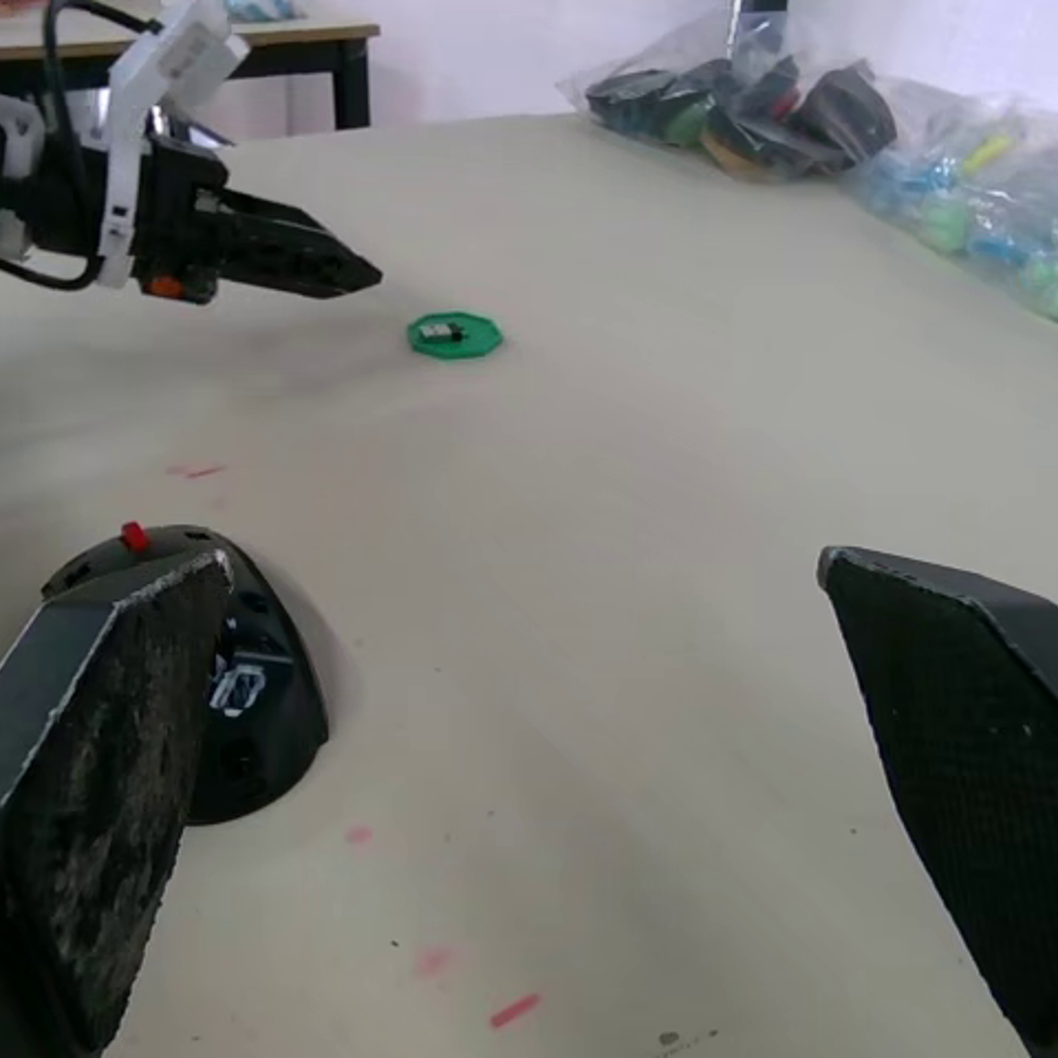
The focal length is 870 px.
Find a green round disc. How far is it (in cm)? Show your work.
Location: (446, 336)
Edges: (408, 336), (501, 336)
Apparent span = 501 - 408 = 93 px
True span ≈ 4.6 cm
Depth = focal length × true span / apparent span = 870 × 4.6 / 93 = 43.0 cm
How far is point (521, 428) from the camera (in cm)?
36.4
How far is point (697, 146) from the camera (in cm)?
76.1
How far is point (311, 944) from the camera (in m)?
0.186
